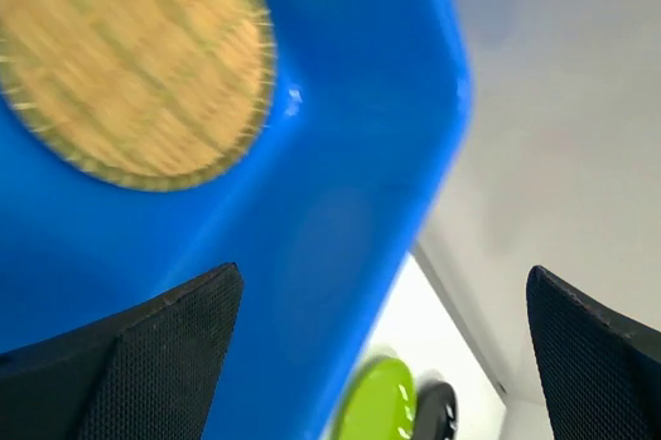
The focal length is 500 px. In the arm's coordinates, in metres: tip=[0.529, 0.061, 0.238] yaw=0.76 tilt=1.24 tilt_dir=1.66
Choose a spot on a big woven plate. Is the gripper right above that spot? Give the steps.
Big woven plate: pixel (138, 51)
Where the gripper would land: (29, 236)
Offset right in the picture ≈ 0.050 m
Offset up in the picture ≈ 0.105 m
Picture right, in the arm's axes = (cos(yaw), sin(yaw)) = (cos(0.76), sin(0.76)) = (0.725, 0.689)
Picture up, in the arm's axes = (-sin(yaw), cos(yaw)) = (-0.689, 0.725)
Move = offset right × picture right + offset up × picture up = 0.050 × (0.725, 0.689) + 0.105 × (-0.689, 0.725) = (-0.036, 0.111) m
Goal = tip + move = (0.529, 0.061) + (-0.036, 0.111) = (0.493, 0.172) m
Distance to move = √((-0.036)² + 0.111²) = 0.117 m
Lined up (within 0.02 m)? 0.117 ≥ 0.02, so no
